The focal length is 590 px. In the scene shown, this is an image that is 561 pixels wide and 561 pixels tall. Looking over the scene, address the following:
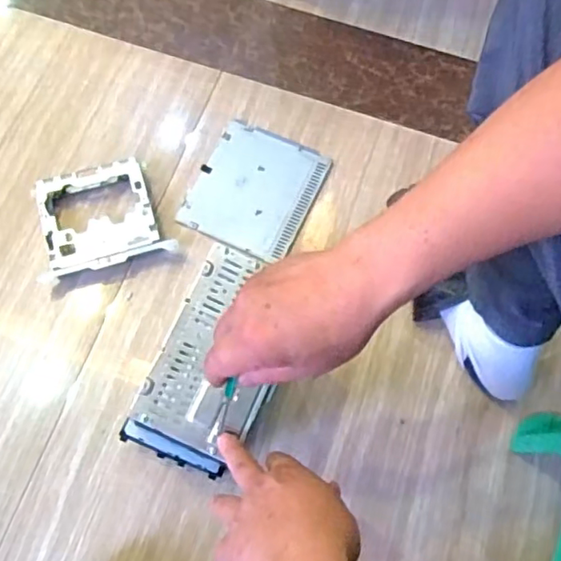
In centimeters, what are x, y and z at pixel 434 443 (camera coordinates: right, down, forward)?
(18.2, 19.3, 70.1)

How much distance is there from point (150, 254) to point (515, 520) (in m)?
0.540

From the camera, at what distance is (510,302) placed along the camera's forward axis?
1.893 ft

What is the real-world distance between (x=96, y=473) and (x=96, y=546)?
3.10 inches

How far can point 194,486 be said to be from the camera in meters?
0.668

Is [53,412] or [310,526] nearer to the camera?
[310,526]

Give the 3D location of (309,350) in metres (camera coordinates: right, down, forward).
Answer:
(0.017, 0.042, 0.351)

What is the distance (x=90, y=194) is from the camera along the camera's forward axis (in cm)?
78.7

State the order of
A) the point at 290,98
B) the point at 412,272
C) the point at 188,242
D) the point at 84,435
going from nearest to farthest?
the point at 412,272
the point at 84,435
the point at 188,242
the point at 290,98

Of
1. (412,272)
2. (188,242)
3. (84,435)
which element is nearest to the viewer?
(412,272)

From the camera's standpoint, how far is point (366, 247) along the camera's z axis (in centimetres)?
35.2

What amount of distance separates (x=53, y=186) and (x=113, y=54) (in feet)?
0.803

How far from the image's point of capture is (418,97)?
2.896 feet

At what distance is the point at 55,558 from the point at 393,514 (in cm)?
38.1

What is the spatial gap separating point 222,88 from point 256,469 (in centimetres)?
59.7

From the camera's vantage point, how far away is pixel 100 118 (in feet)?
2.748

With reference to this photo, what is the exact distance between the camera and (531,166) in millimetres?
317

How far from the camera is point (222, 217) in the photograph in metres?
0.792

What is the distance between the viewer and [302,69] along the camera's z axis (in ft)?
2.911

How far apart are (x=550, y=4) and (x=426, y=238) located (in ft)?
0.597

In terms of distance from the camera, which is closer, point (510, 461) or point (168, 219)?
point (510, 461)

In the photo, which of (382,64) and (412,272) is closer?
(412,272)

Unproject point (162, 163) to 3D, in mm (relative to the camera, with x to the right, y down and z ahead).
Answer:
(-165, -163, 815)
